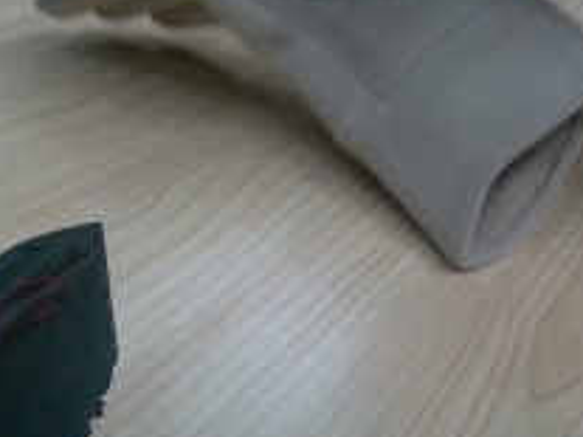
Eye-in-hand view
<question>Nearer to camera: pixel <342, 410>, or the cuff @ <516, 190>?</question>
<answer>Pixel <342, 410>.</answer>
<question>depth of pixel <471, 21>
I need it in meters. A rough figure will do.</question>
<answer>Approx. 0.19 meters.</answer>
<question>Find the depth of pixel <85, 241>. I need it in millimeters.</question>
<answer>Approx. 82 millimeters.</answer>
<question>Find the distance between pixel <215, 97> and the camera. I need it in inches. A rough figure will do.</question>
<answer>Approx. 10 inches.</answer>
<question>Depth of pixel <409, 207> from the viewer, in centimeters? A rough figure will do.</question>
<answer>Approx. 19 centimeters.</answer>
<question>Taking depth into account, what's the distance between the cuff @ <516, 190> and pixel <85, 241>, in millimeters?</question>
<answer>Approx. 149 millimeters.</answer>
